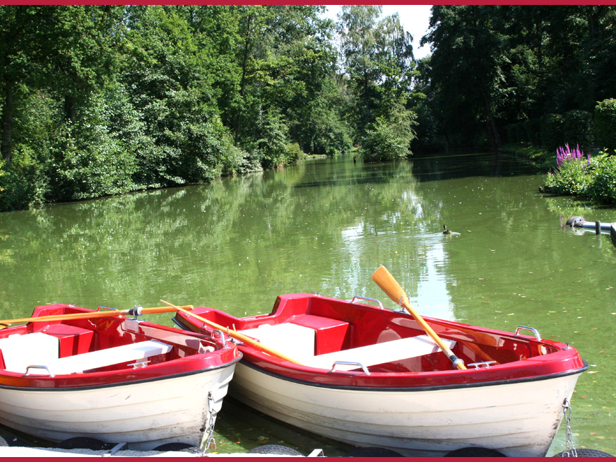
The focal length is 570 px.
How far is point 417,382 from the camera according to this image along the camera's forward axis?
3848 millimetres

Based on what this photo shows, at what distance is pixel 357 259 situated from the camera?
1065 centimetres

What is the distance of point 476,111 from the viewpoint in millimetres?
49869

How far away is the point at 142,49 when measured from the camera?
32196 millimetres

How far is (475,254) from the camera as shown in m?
10.4

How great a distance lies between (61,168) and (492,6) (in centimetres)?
3381

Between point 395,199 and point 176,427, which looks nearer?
point 176,427

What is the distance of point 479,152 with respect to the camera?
4786 centimetres

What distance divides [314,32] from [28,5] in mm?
30055

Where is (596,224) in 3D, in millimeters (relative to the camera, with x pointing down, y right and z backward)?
(-131, 5617, -11210)

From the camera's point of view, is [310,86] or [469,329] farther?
[310,86]

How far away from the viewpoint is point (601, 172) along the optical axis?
14.6 meters

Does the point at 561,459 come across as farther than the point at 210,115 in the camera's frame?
No

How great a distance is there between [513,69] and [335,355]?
45903 mm

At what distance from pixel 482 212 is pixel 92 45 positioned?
58.8 feet

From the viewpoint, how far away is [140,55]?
32.0 metres

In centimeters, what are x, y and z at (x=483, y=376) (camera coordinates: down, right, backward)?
(94, 113, -370)

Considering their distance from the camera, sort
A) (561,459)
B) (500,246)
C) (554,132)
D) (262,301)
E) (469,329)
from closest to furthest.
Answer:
(561,459) < (469,329) < (262,301) < (500,246) < (554,132)

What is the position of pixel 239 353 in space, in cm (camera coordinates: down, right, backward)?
(97, -55, -452)

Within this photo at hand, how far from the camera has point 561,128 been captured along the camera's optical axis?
28.3 m

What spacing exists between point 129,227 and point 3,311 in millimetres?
8404

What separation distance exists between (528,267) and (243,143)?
35766 millimetres

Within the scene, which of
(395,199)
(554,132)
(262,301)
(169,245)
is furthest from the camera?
(554,132)
